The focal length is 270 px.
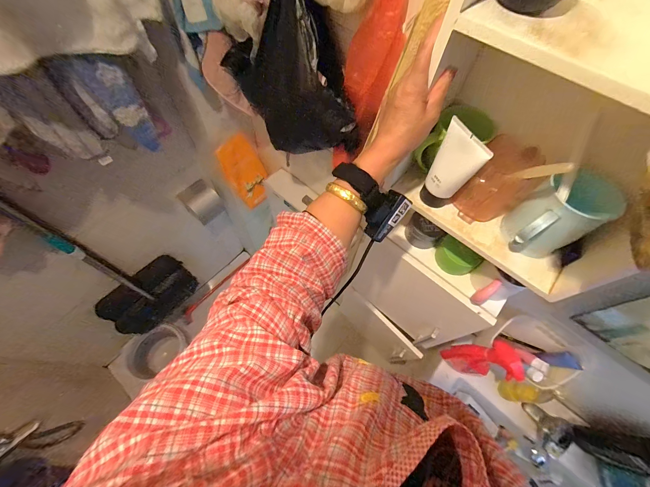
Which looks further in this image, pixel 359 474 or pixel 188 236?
pixel 188 236

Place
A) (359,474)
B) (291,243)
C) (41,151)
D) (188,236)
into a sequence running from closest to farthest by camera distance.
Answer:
(359,474) < (291,243) < (41,151) < (188,236)

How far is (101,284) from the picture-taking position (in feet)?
3.639

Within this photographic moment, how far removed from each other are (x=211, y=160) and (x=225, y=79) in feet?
1.702

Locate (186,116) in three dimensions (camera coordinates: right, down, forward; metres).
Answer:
(-0.456, -0.418, 0.900)

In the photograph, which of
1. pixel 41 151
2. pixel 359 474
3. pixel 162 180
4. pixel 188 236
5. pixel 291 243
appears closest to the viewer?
pixel 359 474

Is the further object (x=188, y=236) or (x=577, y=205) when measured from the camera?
(x=188, y=236)

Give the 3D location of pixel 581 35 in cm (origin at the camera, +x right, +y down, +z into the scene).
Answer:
(22.0, -17.8, 23.3)

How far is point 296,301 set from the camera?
297mm

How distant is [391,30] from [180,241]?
1.205 m

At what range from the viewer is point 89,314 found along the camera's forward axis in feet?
3.734

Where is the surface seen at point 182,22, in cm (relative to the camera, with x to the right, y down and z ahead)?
(-28.4, -44.1, 54.5)

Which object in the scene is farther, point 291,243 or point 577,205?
point 577,205

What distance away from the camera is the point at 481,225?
43.1 centimetres

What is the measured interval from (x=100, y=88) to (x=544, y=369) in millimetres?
1130

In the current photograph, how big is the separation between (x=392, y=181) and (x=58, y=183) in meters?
0.807

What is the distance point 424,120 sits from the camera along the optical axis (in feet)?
1.027

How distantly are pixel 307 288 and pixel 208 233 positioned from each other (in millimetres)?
1184

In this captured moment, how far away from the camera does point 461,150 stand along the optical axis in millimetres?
359

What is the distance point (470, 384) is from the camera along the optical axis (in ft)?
2.705

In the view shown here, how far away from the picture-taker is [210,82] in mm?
643

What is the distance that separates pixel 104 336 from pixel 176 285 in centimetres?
34.3

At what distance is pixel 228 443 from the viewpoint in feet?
0.541
